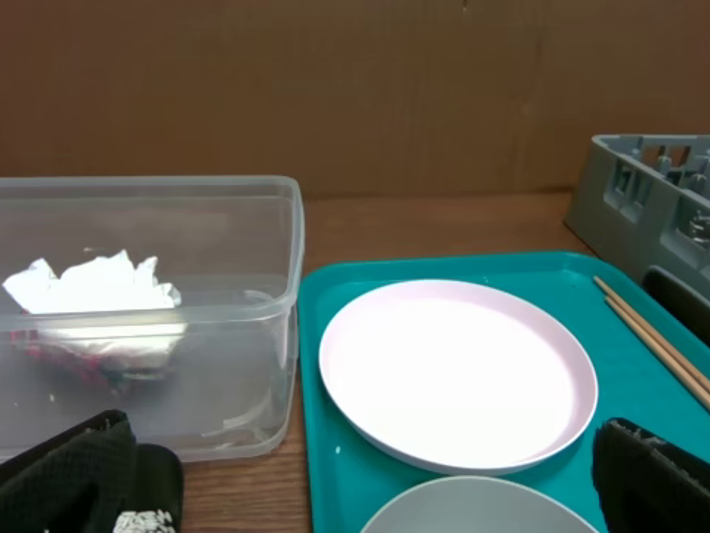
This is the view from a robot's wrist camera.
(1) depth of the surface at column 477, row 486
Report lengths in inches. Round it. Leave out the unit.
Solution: 8
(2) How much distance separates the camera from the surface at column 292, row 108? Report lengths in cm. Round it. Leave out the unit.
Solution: 56
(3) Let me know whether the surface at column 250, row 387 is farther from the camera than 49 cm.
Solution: No.
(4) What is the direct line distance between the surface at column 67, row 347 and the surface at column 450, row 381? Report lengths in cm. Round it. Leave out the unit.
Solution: 23
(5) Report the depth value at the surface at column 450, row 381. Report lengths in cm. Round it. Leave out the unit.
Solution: 33
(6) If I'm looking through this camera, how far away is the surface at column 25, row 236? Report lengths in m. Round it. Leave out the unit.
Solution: 0.38
